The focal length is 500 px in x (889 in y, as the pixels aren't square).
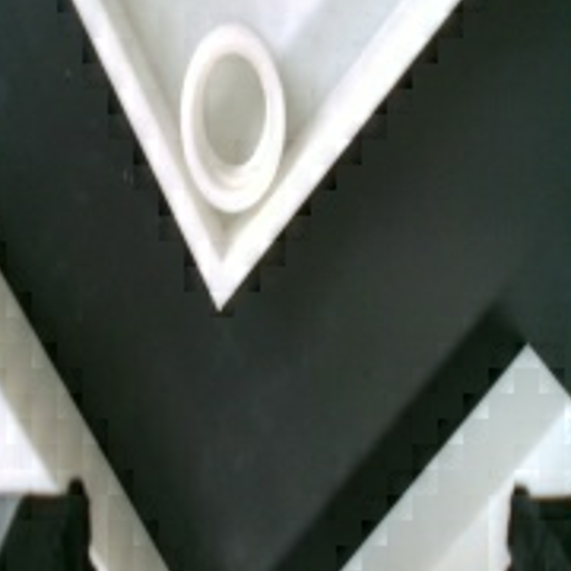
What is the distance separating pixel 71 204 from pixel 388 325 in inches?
4.85

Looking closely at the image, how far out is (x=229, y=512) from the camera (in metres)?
0.208

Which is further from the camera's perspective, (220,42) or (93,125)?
(93,125)

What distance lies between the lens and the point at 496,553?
19.1cm

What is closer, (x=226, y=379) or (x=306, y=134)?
(x=306, y=134)

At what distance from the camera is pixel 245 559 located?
21.3 centimetres

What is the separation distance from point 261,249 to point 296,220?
0.112ft

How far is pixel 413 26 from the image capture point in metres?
0.150

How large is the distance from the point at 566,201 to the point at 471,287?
3.9cm

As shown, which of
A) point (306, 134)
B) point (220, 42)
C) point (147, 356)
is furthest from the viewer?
point (147, 356)

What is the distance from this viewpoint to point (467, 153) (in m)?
0.190

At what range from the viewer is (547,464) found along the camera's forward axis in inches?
7.40

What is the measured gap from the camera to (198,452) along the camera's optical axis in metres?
0.202

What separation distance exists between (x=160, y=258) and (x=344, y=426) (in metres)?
0.083

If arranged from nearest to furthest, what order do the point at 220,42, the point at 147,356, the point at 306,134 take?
the point at 220,42
the point at 306,134
the point at 147,356

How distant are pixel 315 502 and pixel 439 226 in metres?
0.080

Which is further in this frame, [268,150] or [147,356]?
[147,356]

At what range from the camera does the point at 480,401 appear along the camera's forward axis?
20.9 cm

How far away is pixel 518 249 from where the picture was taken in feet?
0.649

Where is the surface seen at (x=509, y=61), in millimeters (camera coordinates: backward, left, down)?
(-185, -81, -46)

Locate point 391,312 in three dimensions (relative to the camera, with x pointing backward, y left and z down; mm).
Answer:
(-198, -42, 6)

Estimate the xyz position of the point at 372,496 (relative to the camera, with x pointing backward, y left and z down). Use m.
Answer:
(-0.212, -0.036, 0.049)

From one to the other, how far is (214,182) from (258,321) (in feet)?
0.159
